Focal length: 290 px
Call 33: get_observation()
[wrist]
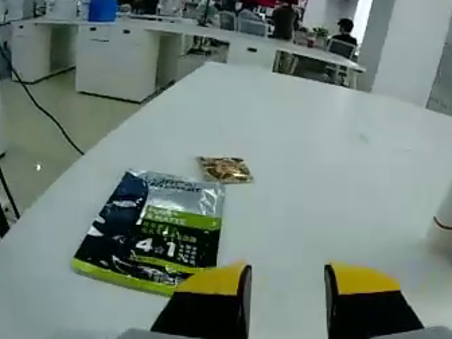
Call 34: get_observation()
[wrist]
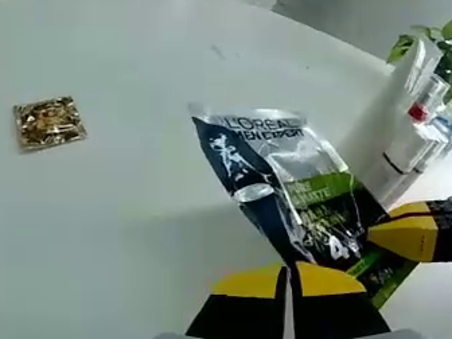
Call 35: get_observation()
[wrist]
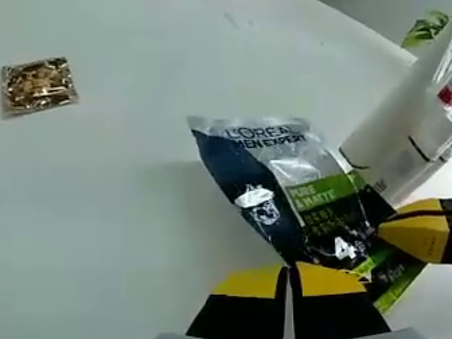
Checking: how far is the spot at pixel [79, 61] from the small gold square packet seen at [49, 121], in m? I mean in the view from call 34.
Straight line: 0.12 m.

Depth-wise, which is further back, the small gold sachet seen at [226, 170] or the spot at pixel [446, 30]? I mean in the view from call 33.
the spot at pixel [446, 30]

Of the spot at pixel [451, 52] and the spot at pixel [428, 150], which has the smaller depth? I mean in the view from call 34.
The spot at pixel [428, 150].

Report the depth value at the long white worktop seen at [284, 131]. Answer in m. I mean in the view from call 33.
I'd estimate 0.51 m.

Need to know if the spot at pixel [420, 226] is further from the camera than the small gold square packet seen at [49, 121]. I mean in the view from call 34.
nope

